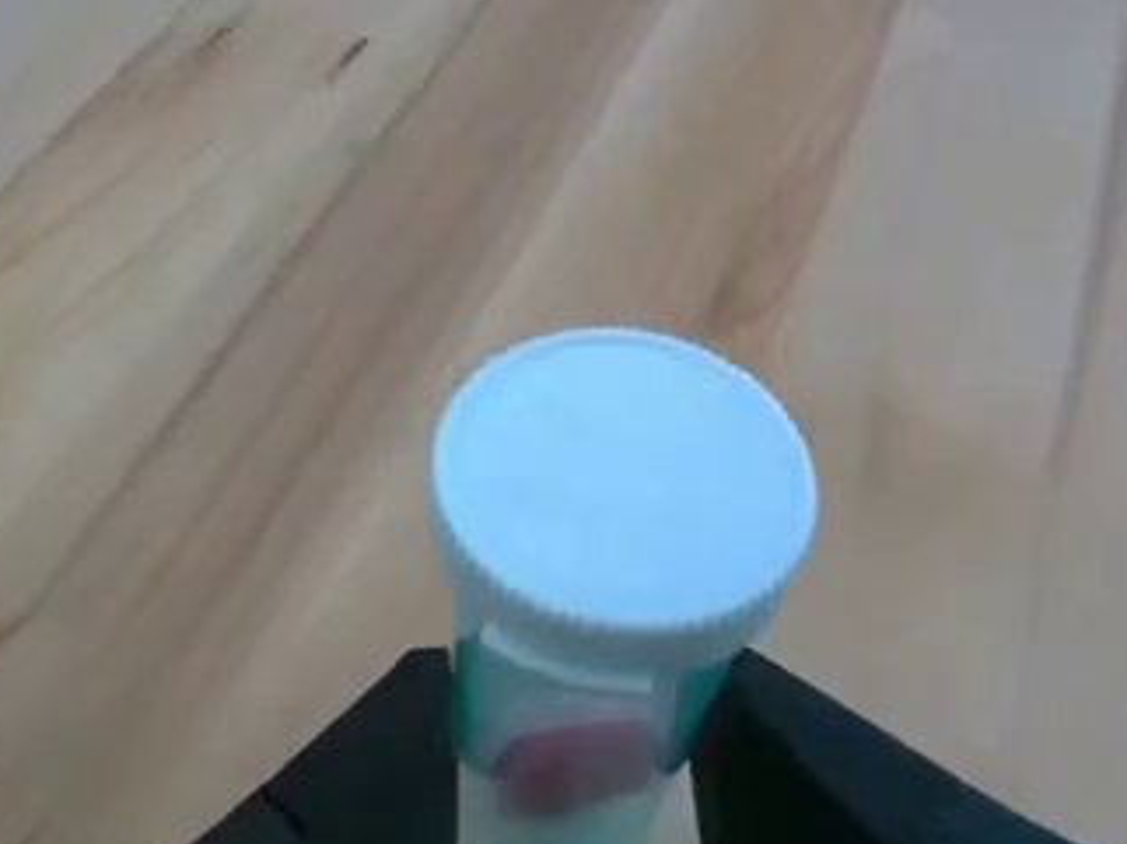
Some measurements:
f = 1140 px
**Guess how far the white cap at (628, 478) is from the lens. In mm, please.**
approximately 77 mm

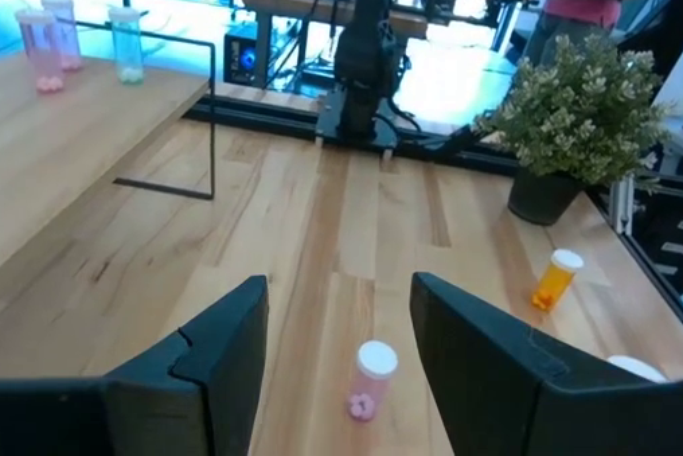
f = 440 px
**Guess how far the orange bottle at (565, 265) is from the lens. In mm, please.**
approximately 406 mm

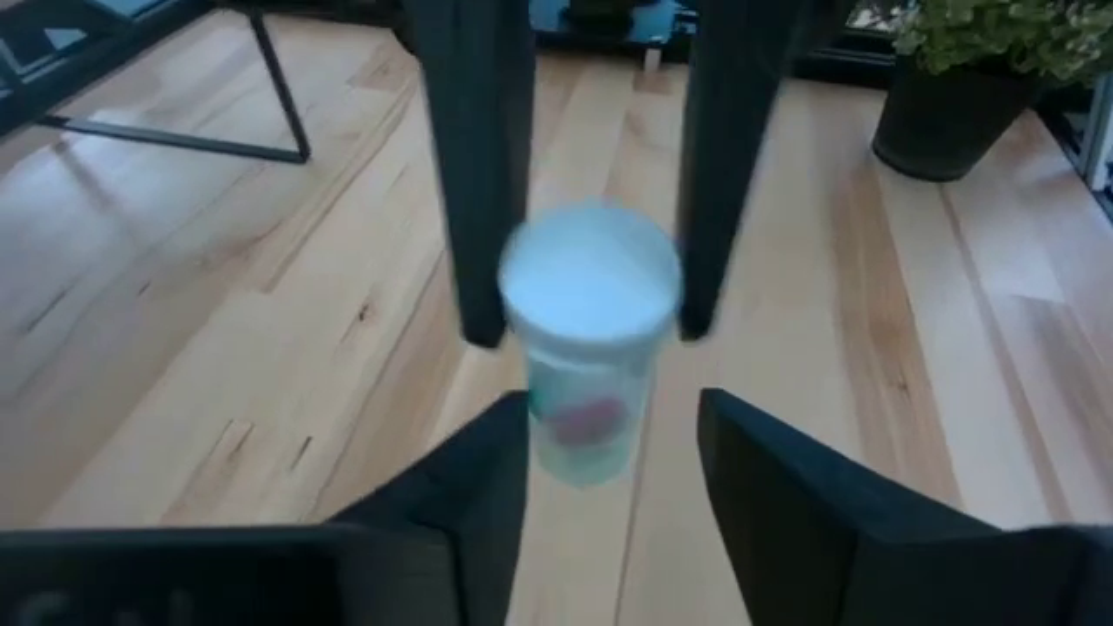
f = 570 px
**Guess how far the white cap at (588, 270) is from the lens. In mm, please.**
approximately 80 mm

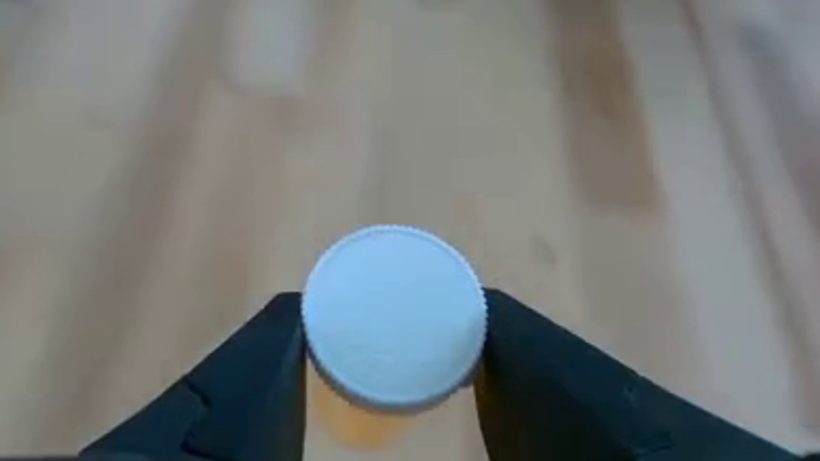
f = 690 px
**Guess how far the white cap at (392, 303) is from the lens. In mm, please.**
approximately 96 mm

